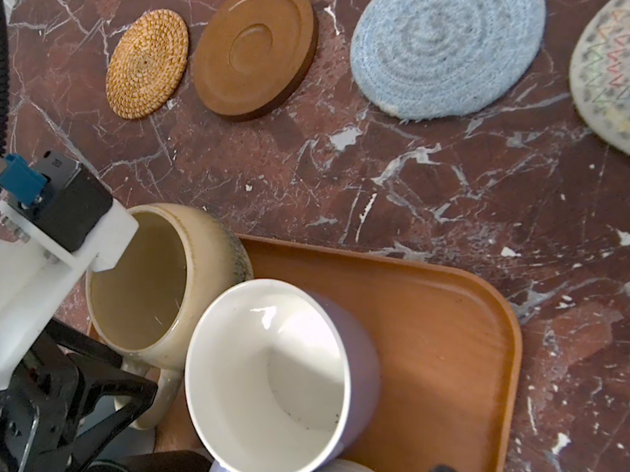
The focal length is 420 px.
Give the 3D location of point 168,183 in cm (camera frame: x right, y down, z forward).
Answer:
(-13.2, -4.4, 35.4)

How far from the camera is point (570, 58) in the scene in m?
0.273

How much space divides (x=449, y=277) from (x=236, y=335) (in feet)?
0.403

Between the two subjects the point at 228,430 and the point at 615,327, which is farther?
the point at 615,327

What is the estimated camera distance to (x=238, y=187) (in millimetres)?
329

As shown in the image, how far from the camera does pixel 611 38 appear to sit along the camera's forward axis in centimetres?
26.2

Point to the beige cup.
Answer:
(144, 284)

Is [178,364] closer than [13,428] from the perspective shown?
No

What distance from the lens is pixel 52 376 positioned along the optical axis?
0.502ft

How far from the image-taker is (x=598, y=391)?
237 millimetres

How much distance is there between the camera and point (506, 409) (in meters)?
0.232

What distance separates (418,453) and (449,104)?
0.625 ft

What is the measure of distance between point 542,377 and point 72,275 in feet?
0.770

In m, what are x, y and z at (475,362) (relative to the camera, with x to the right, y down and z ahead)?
(0.080, 0.064, 0.251)

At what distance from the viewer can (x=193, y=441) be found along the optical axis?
293 millimetres

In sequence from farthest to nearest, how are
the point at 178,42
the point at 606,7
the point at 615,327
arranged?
1. the point at 178,42
2. the point at 606,7
3. the point at 615,327

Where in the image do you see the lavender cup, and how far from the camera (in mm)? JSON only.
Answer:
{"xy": [273, 377], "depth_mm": 265}

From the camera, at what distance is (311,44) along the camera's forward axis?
0.321 meters

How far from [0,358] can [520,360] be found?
0.787 feet
